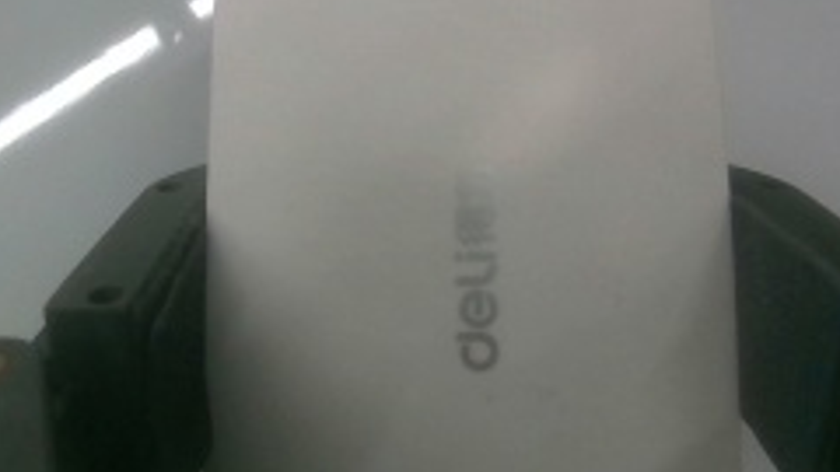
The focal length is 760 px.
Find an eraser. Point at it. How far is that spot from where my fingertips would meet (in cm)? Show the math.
Where the fingertips would meet: pixel (457, 211), depth ≈ 11.2 cm
Eraser: pixel (460, 134), depth ≈ 8.9 cm
Forward = object depth − fingertip depth = 8.9 − 11.2 = -2.3 cm
Right of the fingertips ≈ -0.2 cm
Down from the fingertips ≈ -1.0 cm
Distance = √(forward² + right² + down²) = √((-2.3)² + (-0.2)² + (-1.0)²) = 2.5 cm
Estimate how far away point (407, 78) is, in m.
0.090
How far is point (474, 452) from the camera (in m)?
0.085
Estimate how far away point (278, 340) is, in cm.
8.6
